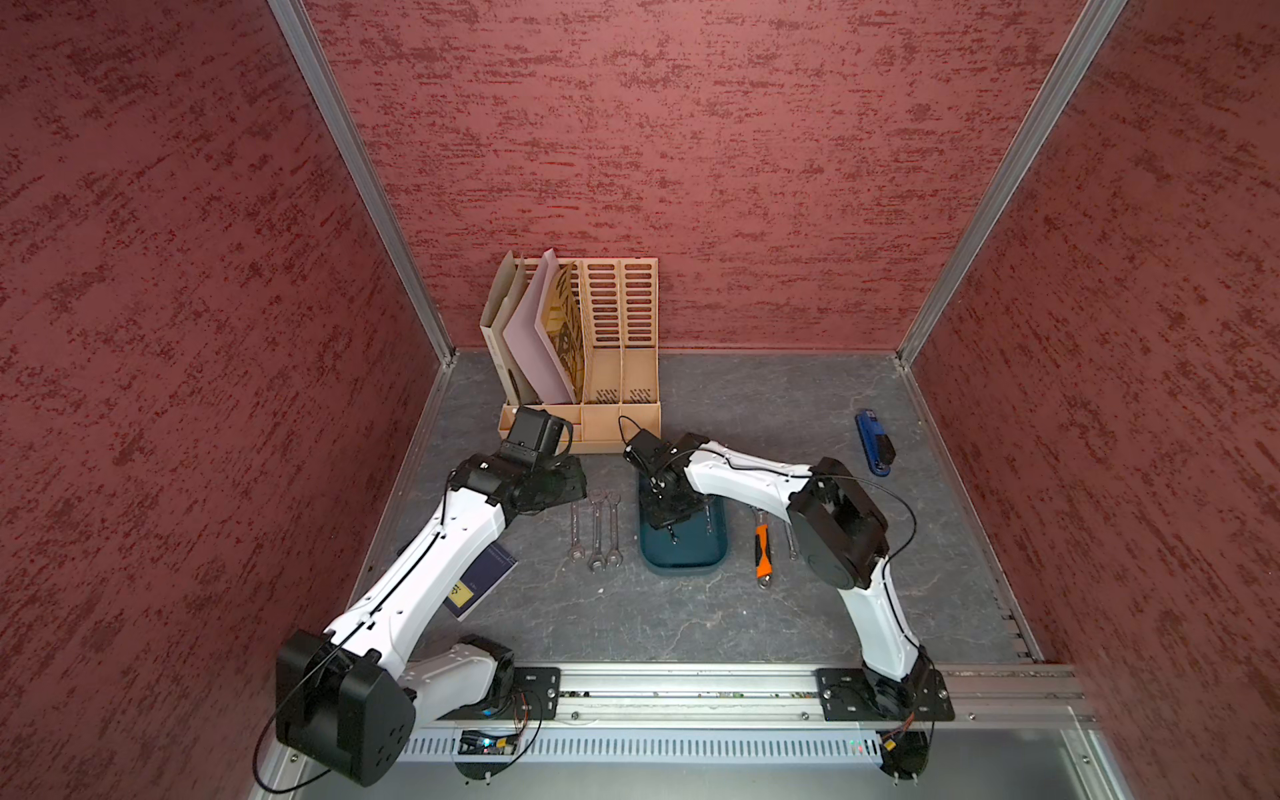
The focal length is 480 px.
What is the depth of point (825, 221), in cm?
98.4
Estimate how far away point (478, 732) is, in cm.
73.9
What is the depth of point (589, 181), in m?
0.917
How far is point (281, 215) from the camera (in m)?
0.721
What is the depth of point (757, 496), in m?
0.603
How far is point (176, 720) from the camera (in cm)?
56.7
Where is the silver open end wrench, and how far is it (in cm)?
(615, 555), 89.7 cm
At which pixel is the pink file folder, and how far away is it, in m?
(535, 357), 0.950 m
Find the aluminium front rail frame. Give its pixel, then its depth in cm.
(610, 715), 74.6 cm
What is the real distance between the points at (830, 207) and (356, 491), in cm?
106.7
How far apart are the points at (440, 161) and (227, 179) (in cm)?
34.3
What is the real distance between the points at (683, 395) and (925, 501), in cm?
55.5
